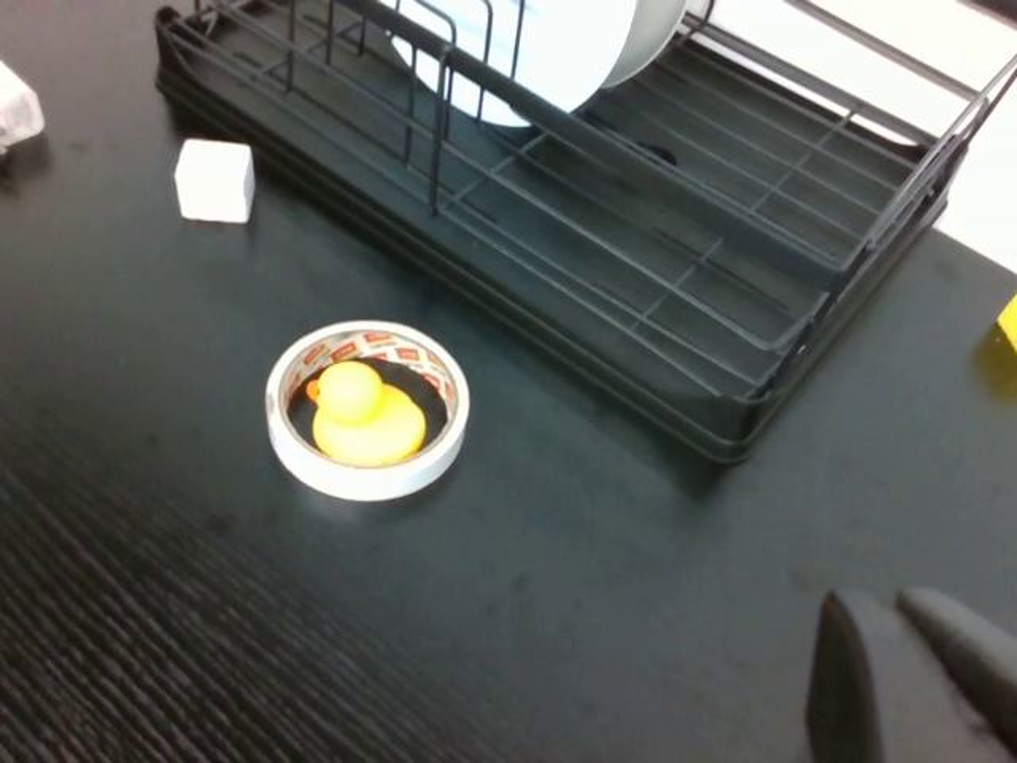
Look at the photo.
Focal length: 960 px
**Question:** A tally swapped the sizes of the two items. Which item, the yellow duck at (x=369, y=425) or the tape roll, did it record as the large one?
**Answer:** The yellow duck.

**Question:** Suppose the yellow duck and the tape roll traded containers that were each made to measure. Which would end up with spare room, the tape roll or the yellow duck?
**Answer:** The yellow duck.

